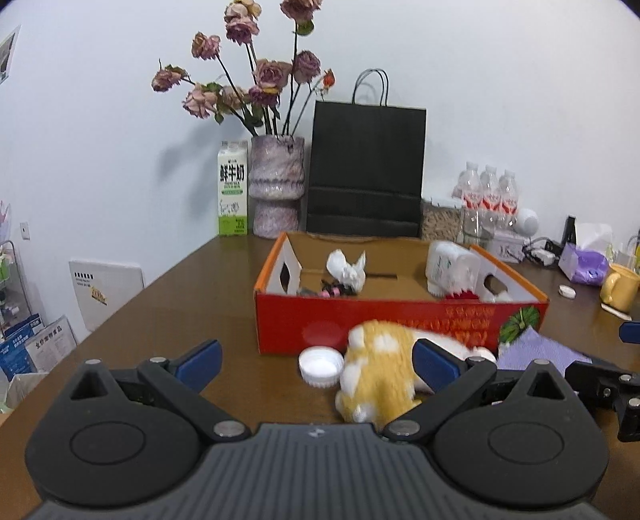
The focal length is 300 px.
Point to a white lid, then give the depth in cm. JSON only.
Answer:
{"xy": [321, 365], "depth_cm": 26.1}

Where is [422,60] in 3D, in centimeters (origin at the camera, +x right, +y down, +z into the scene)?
(27.5, -54.5, 61.0)

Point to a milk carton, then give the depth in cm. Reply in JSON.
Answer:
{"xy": [231, 189], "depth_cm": 68.0}

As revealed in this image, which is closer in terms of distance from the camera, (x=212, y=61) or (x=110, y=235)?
(x=212, y=61)

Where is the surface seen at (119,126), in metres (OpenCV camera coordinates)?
(-0.643, -0.460, 0.732)

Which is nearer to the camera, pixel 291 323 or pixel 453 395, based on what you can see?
pixel 453 395

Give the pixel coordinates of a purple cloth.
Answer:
[532, 354]

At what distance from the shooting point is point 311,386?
25.5 cm

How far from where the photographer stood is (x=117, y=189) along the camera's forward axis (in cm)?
80.5

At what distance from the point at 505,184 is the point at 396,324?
0.68m

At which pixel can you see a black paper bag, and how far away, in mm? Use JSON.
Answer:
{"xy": [365, 168], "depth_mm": 629}

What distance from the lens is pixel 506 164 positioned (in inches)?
26.73

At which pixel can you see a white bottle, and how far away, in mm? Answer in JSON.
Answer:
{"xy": [447, 265], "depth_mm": 398}

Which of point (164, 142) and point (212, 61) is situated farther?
point (164, 142)

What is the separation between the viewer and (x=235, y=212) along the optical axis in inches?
27.58

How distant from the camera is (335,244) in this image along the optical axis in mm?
484

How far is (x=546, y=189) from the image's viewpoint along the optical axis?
68.3 cm

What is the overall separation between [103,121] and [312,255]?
89.4 centimetres

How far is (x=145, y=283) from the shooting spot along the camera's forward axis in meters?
0.91

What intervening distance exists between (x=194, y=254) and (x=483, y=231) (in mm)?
663

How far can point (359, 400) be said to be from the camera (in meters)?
0.19

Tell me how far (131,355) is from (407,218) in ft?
1.95
